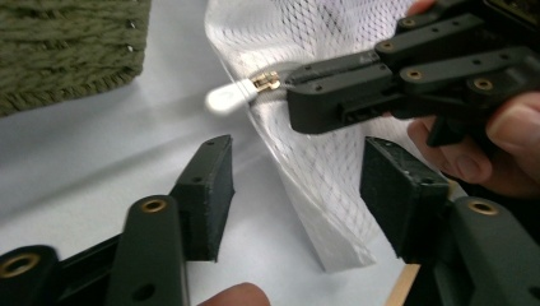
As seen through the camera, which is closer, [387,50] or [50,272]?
[50,272]

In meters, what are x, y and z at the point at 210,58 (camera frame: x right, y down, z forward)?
(-0.034, -0.054, 0.157)

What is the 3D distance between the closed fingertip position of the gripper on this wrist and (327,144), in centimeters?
4.9

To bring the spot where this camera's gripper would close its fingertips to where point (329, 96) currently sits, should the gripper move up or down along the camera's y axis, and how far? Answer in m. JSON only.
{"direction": "up", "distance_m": 0.022}

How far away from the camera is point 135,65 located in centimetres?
11.5

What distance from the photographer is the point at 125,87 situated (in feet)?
0.41

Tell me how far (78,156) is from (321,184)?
0.11 meters

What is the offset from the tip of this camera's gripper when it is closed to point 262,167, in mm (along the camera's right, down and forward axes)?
(-13, 5, 29)

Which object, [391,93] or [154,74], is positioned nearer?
[391,93]

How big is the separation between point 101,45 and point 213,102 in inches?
1.77

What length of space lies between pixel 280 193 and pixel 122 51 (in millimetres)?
92

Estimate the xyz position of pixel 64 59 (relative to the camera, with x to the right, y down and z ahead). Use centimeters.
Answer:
(-6.9, -3.1, 9.2)

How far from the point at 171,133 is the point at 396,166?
0.09 meters

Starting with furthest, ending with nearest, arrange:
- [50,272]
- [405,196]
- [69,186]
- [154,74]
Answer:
[154,74] → [69,186] → [405,196] → [50,272]

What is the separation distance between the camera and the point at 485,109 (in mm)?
96

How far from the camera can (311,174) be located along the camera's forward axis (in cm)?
14.3

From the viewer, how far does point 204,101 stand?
14.2 centimetres

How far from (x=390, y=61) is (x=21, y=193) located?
0.14 metres

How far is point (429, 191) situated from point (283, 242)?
0.07 m

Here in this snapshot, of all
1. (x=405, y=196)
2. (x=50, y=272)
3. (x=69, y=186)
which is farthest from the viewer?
(x=69, y=186)

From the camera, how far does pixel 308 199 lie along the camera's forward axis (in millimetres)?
132

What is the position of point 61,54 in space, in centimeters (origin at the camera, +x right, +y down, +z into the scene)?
(-6.8, -3.2, 9.0)

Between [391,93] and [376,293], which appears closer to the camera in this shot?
[391,93]

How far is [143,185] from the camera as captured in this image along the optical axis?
0.11 meters

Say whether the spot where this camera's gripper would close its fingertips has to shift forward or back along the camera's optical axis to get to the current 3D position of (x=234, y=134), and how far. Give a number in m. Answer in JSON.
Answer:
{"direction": "forward", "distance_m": 0.030}

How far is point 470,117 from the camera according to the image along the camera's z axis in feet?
0.33

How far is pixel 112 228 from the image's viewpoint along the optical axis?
98 mm
